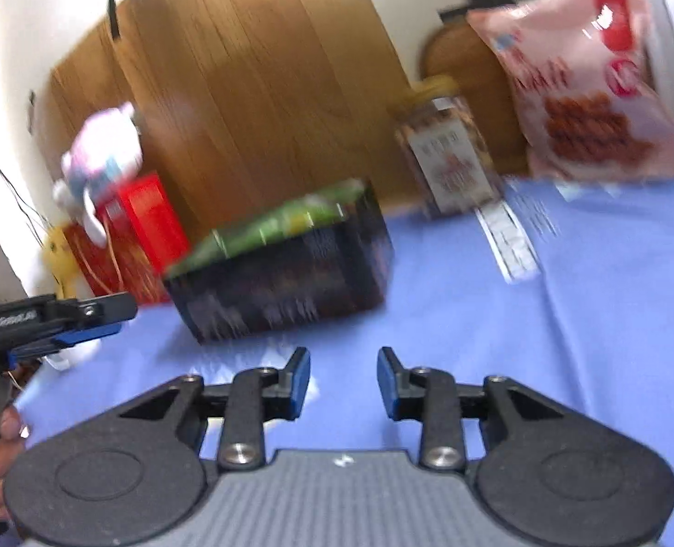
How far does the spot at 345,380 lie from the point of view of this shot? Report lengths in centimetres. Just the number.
21.0
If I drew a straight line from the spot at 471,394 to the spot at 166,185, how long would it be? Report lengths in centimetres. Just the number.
58.1
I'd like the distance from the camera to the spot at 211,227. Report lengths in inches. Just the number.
21.8
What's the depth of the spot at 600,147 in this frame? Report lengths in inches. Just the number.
10.0
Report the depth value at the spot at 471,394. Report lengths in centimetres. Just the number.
8.6
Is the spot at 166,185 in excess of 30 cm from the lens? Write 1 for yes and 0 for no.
1
